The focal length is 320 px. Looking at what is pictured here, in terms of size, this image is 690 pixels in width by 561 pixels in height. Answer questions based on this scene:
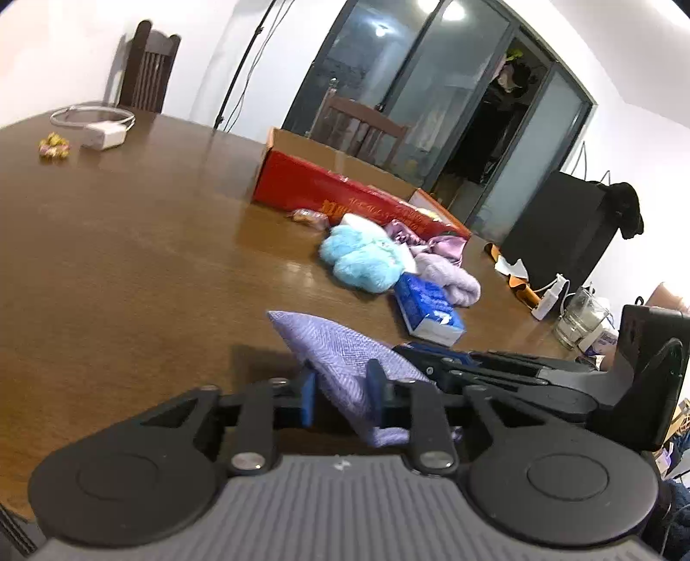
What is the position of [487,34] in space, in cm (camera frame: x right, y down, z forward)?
(105.2, -187.1, 163.6)

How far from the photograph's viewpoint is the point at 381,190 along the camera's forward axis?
0.625 m

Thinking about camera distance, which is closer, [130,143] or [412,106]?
[130,143]

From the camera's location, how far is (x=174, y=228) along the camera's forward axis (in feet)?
0.835

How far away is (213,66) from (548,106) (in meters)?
2.547

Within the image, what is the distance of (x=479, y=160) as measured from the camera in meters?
2.770

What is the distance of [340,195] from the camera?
392mm

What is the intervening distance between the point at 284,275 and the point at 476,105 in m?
2.365

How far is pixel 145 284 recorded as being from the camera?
0.614 ft

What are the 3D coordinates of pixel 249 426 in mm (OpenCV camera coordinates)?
(-24, 34, 73)

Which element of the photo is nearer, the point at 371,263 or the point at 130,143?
the point at 371,263

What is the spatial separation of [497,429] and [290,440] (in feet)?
0.373

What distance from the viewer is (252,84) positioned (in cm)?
157.4

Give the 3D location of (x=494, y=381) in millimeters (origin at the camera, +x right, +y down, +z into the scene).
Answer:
(83, 51, 160)

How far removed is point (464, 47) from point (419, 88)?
50.3 cm

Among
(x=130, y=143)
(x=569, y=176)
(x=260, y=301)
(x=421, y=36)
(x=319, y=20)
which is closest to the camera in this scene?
(x=260, y=301)

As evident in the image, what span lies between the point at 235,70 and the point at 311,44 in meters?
0.471

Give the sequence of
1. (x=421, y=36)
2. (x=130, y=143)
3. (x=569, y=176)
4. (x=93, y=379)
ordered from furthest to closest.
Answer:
(x=421, y=36), (x=569, y=176), (x=130, y=143), (x=93, y=379)

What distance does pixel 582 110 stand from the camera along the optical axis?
2.014 meters

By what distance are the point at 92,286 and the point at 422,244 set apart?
36.9 cm

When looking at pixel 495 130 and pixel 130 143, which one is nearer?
pixel 130 143

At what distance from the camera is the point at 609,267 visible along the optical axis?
2.049 metres

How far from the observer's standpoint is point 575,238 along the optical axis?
23.93 inches
